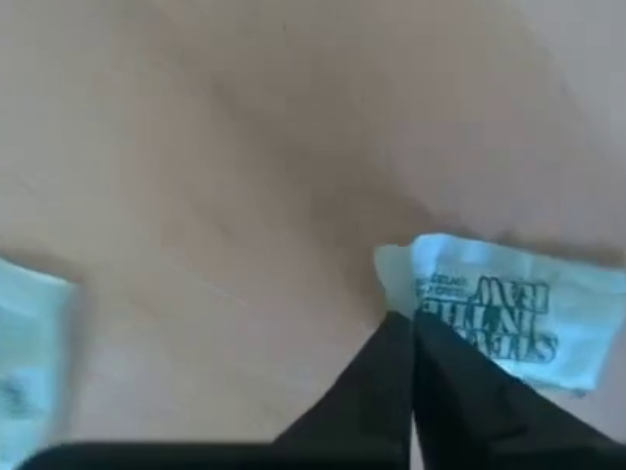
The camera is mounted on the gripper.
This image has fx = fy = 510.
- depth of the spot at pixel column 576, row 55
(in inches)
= 3.4
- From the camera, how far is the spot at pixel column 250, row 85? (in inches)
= 3.7
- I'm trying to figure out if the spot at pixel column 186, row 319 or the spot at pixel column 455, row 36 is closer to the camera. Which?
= spot at pixel column 455, row 36
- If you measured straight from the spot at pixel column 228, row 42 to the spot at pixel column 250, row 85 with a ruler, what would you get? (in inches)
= 0.3
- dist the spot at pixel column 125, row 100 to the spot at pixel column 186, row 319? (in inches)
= 1.8
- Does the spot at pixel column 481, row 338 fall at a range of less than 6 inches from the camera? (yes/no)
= Yes.
